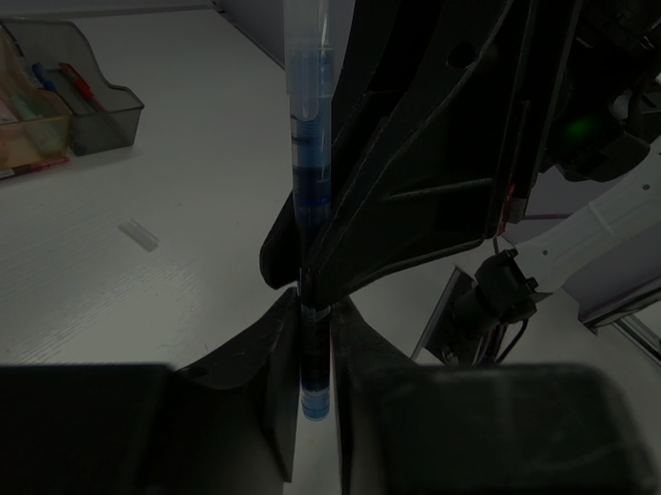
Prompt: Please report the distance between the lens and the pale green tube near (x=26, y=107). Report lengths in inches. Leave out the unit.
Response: 17.7

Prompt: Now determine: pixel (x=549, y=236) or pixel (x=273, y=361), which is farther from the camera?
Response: pixel (x=549, y=236)

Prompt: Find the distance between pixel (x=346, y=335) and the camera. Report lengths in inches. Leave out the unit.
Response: 3.8

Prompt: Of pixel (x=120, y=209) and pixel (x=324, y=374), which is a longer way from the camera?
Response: pixel (x=120, y=209)

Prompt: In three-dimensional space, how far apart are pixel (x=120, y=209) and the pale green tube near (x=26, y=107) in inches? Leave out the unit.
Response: 6.0

